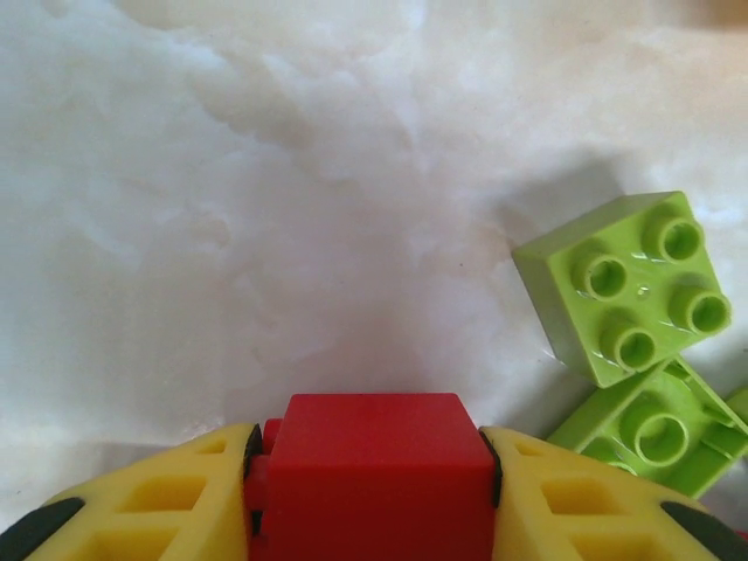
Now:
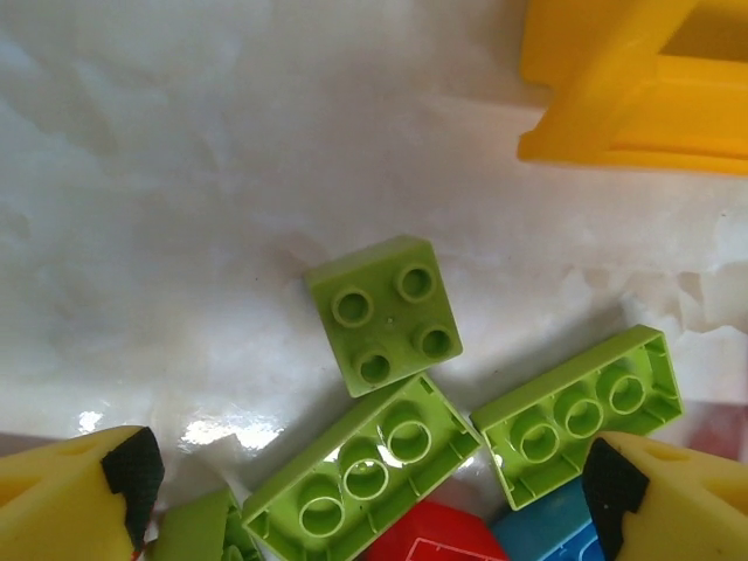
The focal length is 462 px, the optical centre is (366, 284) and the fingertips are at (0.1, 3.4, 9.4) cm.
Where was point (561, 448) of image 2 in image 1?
out of view
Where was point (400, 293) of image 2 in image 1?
[661, 257]
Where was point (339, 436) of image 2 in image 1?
[578, 438]
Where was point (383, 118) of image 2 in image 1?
[589, 64]
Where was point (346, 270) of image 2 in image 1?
[590, 236]
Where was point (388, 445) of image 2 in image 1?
[635, 446]
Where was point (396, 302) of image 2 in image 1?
[651, 268]
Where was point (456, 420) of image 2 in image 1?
[717, 410]
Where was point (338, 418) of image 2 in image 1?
[564, 419]
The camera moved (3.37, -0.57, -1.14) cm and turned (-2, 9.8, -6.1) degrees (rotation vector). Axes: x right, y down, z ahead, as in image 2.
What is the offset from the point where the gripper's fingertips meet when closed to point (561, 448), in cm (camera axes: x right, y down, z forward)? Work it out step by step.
Match in image 1: out of view, so can't triangulate
Estimated depth ≈ 14.5 cm
Right of the camera = (x - centre x) × depth / focal length = (561 - 366) × 14.5 / 462 = 6.1 cm
Down from the camera = (y - centre y) × depth / focal length = (448 - 284) × 14.5 / 462 = 5.1 cm
From the fingertips = (right, down, depth) - fingertips = (6.1, 5.1, 14.5) - (0.1, 3.4, 9.4) = (6.0, 1.7, 5.1) cm
Between the fingers? no
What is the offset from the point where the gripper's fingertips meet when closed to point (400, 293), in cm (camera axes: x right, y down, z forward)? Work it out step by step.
Match in image 1: (661, 257)
Lens distortion: small
Without the rotation = (661, 257) rotated by (2, -9.8, 6.1) degrees = (562, 269)
Disparity in x = 562 - 400 = 162 px
Pixels from centre = 562 - 366 = 196 px
Depth = (focal length × move right - pixels from centre × move ahead) / disparity = (462 × 3.37 - 196 × (-1.14)) / 162 = (1556.94 - (-223.44)) / 162 = 1780.38 / 162 = 11.0 cm
Right of the camera = (x - centre x) × depth / focal length = (400 - 366) × 11.0 / 462 = 0.8 cm
Down from the camera = (y - centre y) × depth / focal length = (293 - 284) × 11.0 / 462 = 0.2 cm
From the fingertips = (right, down, depth) - fingertips = (0.8, 0.2, 11.0) - (0.1, 3.4, 9.4) = (0.7, -3.2, 1.6) cm
Between the fingers? no
